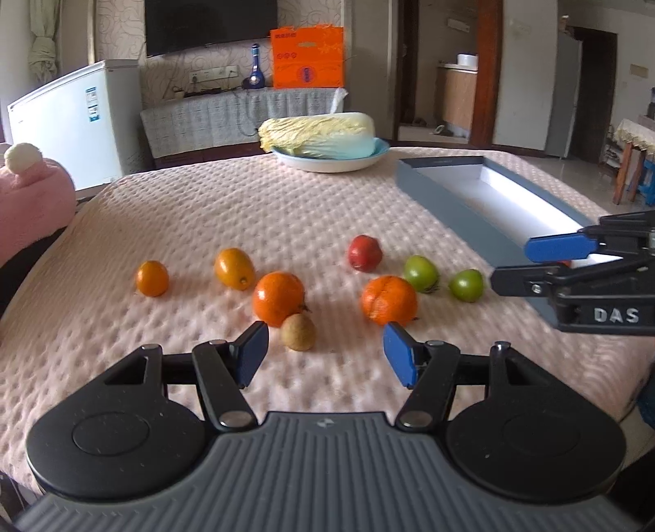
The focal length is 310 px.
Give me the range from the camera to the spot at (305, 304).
That's 0.22 m.
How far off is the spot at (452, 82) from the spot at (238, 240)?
3.51 m
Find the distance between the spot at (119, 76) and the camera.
Close to 1.24 m.
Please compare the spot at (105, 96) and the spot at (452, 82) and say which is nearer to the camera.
The spot at (105, 96), it seems.
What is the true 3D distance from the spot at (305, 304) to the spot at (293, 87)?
Roughly 1.72 m in a straight line.
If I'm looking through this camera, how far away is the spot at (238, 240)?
It's roughly 0.32 m from the lens.
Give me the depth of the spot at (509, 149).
The spot at (509, 149) sits about 2.48 m away.
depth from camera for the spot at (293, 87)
Its depth is about 1.59 m.
